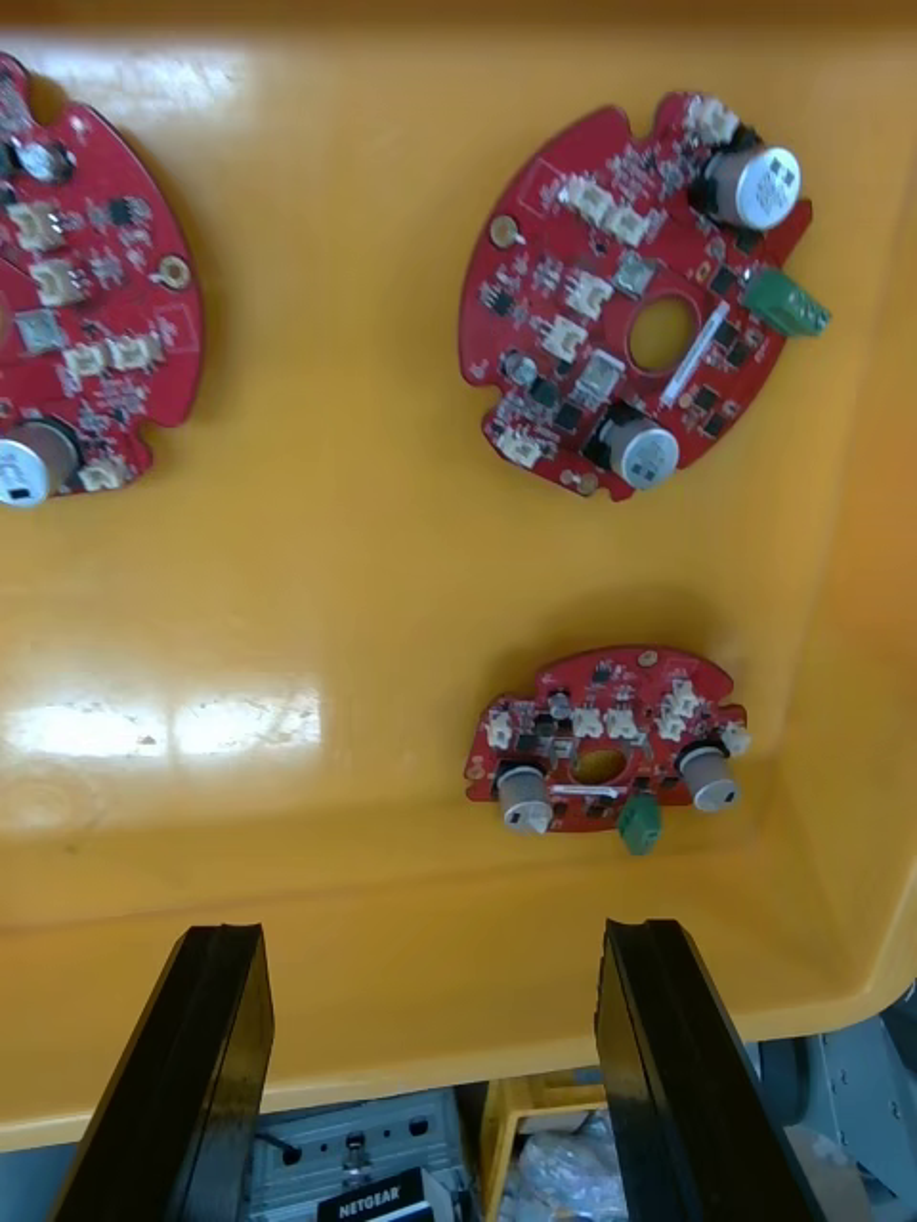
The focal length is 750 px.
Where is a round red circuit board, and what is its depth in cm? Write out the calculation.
Position in the image: (644, 711)
Opposite edges: (471, 782), (728, 696)
Size in pixels = sqrt((728 - 471)**2 + (782 - 696)**2) = 271 px
Actual size ~ 8.9 cm
Distance from the camera = focal length * actual size / size in pixels = 750 * 8.9 / 271 = 24.6 cm
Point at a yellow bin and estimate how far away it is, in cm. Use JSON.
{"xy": [287, 663], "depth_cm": 22.7}
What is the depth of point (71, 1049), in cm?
22.8
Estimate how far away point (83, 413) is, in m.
0.174
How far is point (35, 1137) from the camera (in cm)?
21.2
